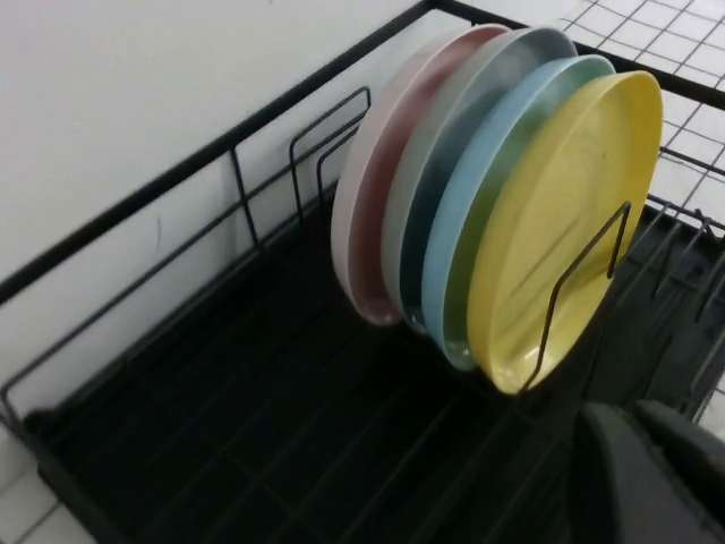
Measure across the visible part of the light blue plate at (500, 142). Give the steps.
Physical size ≈ 15.1 cm
Edge pixels: (432, 337), (562, 59)
Apparent size = √((562 − 432)² + (337 − 59)²) = 307 px
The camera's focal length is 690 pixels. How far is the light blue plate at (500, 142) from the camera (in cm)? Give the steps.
Depth = focal length × physical size ÷ apparent size = 690 × 15.1 ÷ 307 = 33.9 cm
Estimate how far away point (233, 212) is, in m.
0.473
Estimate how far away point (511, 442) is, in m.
0.409
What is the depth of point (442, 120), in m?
0.319
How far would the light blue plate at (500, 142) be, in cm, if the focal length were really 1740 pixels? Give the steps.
Depth = focal length × physical size ÷ apparent size = 1740 × 15.1 ÷ 307 = 85.6 cm
